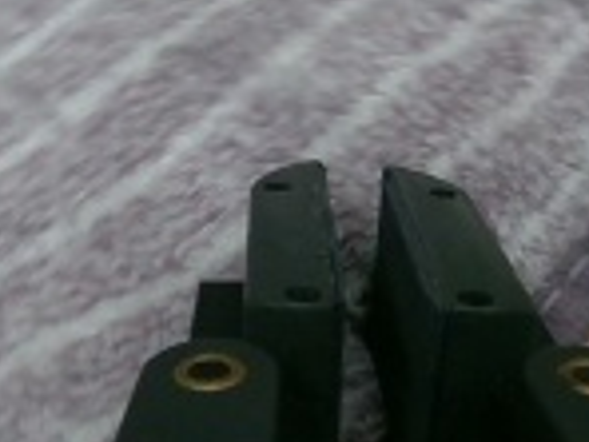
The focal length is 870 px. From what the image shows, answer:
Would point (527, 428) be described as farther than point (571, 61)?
No

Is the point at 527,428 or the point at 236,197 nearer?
the point at 527,428

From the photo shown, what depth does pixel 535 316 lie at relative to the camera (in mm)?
74

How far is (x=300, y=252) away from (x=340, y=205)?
0.98 inches

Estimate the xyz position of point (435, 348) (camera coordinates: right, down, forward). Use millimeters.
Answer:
(12, 11, 75)

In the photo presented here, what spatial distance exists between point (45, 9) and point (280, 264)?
0.071 metres

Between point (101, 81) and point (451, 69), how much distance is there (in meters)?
0.048

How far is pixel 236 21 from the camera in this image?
0.126m

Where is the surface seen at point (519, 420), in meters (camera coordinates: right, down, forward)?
(0.018, 0.016, 0.071)

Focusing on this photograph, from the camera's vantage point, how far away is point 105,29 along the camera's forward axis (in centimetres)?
12.6

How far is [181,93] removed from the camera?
11.7 cm

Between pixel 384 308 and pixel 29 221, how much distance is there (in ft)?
0.147

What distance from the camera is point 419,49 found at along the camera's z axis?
0.120m

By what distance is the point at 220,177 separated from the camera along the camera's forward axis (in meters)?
0.109

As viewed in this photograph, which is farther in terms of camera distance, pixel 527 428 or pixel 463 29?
pixel 463 29

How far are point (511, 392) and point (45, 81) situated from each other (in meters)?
0.079

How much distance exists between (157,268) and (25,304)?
0.016 meters

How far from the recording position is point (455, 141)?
0.110m

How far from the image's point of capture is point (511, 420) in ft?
0.237

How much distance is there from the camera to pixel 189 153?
111 mm

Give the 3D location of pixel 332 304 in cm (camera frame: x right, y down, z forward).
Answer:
(0.3, 0.7, 7.5)
